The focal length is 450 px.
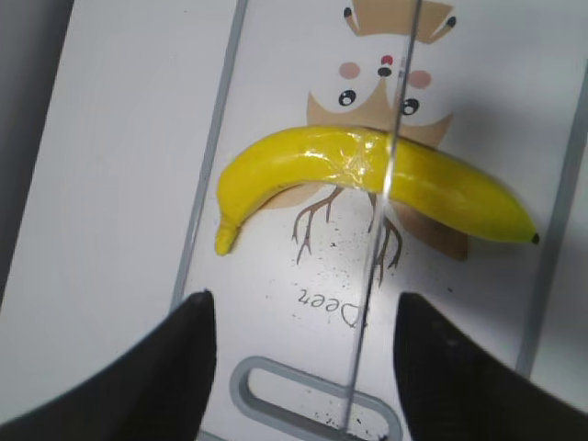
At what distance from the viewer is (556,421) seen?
6.6cm

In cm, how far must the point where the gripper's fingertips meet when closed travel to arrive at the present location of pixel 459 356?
4.4

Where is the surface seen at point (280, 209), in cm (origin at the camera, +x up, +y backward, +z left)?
(-0.2, -29.1, 1.0)

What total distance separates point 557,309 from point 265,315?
17.0 cm

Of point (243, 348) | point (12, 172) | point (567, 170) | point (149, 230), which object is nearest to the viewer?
point (567, 170)

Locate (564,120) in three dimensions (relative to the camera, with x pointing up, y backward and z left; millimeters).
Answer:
(46, -247, -145)

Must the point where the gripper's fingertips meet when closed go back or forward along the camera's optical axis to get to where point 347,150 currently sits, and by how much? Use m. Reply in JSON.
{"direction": "forward", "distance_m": 0.128}

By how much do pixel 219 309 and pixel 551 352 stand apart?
0.656ft

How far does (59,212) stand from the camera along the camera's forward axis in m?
0.35

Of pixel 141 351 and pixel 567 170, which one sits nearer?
pixel 141 351

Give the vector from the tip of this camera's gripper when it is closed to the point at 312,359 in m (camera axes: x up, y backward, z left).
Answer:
(-0.064, -0.164, -0.008)

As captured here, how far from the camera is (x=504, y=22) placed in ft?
0.84

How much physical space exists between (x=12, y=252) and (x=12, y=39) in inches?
6.87

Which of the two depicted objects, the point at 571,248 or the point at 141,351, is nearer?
the point at 141,351

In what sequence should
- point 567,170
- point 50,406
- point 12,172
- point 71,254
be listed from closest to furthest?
point 50,406, point 567,170, point 71,254, point 12,172

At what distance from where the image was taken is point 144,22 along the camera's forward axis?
334mm

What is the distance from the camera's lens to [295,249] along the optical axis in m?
0.29

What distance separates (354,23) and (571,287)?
0.648 ft

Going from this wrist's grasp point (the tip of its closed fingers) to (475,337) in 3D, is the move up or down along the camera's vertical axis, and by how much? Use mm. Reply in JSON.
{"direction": "down", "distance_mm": 41}

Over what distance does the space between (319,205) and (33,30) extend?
0.28 m

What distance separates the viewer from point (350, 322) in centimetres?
27.6

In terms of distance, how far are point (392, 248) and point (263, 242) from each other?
8.3 cm

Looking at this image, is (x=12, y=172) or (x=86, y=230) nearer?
(x=86, y=230)

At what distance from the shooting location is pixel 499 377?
0.08 m

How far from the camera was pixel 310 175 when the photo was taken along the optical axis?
257 mm

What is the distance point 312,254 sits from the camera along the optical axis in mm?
284

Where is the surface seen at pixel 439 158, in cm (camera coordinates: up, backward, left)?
(2.5, -23.8, -7.5)
